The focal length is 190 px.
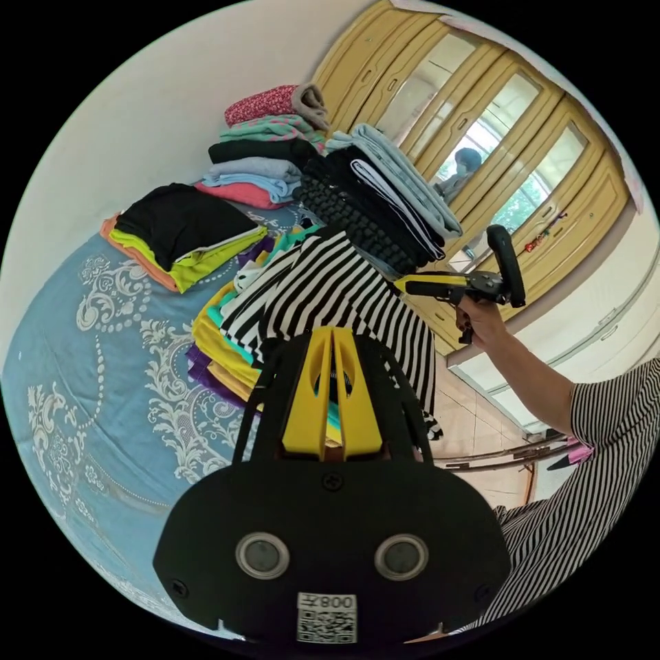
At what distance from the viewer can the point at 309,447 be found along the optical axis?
0.061 m

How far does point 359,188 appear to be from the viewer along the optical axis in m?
0.383

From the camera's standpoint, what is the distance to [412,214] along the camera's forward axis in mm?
361

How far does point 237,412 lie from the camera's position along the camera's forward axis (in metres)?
0.291

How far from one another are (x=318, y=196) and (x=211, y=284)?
0.352 metres

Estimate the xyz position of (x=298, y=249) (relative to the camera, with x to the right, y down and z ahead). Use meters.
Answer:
(-0.055, -0.132, 0.281)

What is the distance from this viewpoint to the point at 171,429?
0.230m

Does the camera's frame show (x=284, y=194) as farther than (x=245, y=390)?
Yes

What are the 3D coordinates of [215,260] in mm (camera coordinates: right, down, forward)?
(-273, -173, 377)

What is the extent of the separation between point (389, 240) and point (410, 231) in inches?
2.12

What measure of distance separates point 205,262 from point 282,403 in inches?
16.80

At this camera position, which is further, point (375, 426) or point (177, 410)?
point (177, 410)

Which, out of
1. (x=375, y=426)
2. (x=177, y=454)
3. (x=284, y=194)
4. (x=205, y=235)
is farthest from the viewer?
(x=284, y=194)

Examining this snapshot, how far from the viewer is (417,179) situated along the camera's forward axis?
0.308 m

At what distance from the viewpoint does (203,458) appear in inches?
9.14

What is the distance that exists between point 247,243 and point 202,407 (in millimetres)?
407

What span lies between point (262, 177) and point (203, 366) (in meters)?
0.593

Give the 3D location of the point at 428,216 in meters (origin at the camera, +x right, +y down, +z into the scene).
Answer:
(0.200, -0.250, 0.335)

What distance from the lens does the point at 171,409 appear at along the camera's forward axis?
244mm

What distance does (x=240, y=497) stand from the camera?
0.040 metres

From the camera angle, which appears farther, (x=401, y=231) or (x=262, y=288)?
(x=401, y=231)

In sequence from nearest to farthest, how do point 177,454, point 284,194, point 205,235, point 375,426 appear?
point 375,426 → point 177,454 → point 205,235 → point 284,194

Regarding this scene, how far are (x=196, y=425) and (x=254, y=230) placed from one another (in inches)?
18.80
